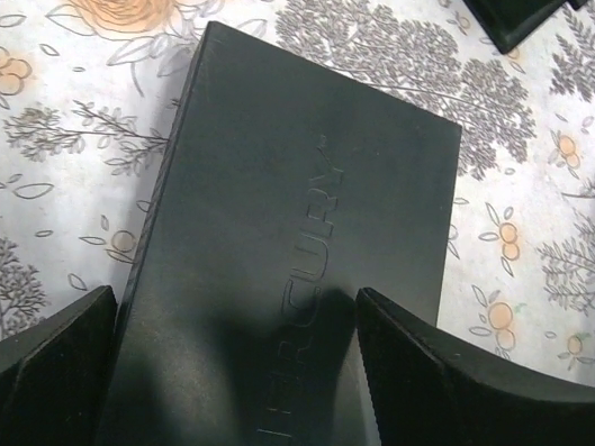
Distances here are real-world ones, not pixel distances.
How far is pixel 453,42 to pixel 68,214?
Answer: 18.2 cm
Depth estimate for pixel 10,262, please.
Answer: 13.7 cm
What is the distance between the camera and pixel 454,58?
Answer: 22.6 cm
